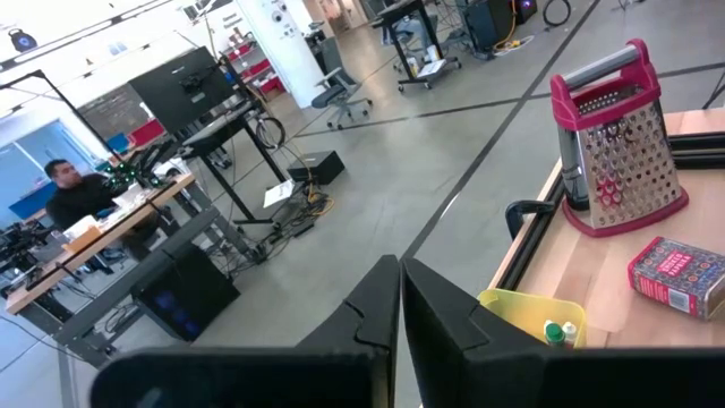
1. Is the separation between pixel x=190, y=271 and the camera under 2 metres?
No
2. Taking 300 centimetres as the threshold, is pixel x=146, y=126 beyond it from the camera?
Yes
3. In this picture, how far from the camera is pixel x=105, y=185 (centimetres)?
Around 276.8 centimetres.
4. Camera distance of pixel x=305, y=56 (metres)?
5.203 metres.
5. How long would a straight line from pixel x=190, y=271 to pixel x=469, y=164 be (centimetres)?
Looks like 205.6 centimetres.
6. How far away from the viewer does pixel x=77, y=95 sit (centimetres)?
It's roughly 435.2 centimetres from the lens.
